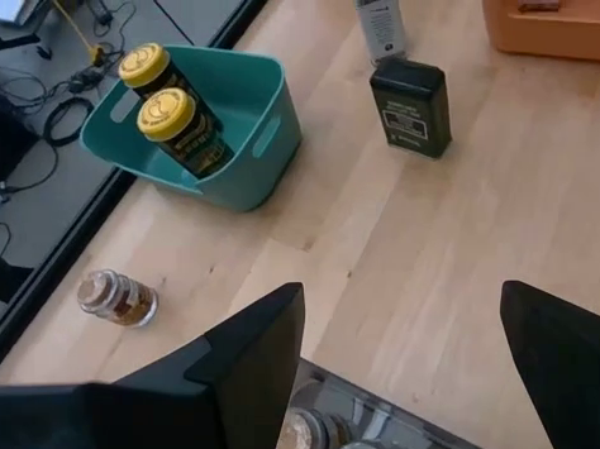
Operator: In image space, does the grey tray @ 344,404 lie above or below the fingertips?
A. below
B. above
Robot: A. below
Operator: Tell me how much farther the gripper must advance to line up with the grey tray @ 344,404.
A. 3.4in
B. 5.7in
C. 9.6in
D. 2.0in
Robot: B. 5.7in
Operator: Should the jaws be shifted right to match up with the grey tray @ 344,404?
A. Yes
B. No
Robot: B. No
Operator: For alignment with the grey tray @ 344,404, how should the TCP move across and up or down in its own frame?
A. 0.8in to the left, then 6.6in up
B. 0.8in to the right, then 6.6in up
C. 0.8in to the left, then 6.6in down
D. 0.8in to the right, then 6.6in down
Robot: C. 0.8in to the left, then 6.6in down
